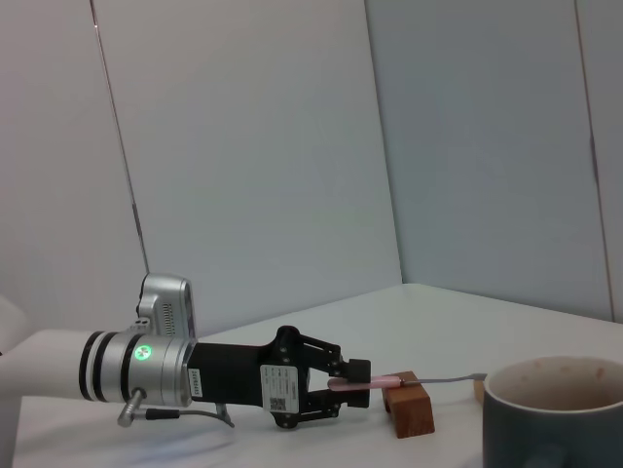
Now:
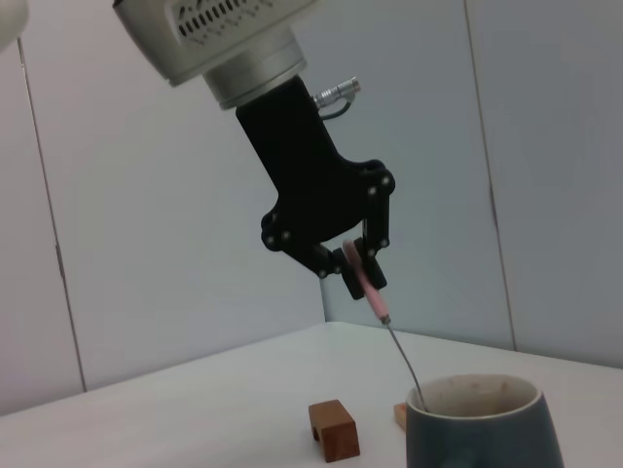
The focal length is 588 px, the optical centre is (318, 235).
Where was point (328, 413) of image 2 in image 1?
[401, 387]
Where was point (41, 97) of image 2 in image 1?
[113, 55]
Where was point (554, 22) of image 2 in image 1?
out of view
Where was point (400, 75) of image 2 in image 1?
[487, 15]
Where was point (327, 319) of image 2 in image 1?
[404, 280]
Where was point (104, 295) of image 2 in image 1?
[180, 255]
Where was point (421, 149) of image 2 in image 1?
[510, 98]
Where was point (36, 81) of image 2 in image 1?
[108, 39]
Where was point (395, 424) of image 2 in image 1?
[474, 400]
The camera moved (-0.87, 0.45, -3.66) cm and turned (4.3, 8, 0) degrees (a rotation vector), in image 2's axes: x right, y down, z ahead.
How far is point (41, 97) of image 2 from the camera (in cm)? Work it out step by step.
In image 1: (113, 55)
Lens distortion: small
With the camera's turn undone = (113, 55) rotated by (-4.3, -8, 0) degrees = (21, 93)
Disparity in x = 21 − 41 = -20 px
Pixels from centre = 21 − 318 = -297 px
Depth = (focal length × move right − pixels from centre × move ahead) / disparity = (588 × (-0.87) − (-297) × (-3.66)) / (-20) = (-511.56 − 1087.02) / (-20) = -1598.58 / (-20) = 79.9 cm
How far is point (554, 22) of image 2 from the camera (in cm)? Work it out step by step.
In image 1: out of view, so can't triangulate
Estimated depth ≈ 61.8 cm
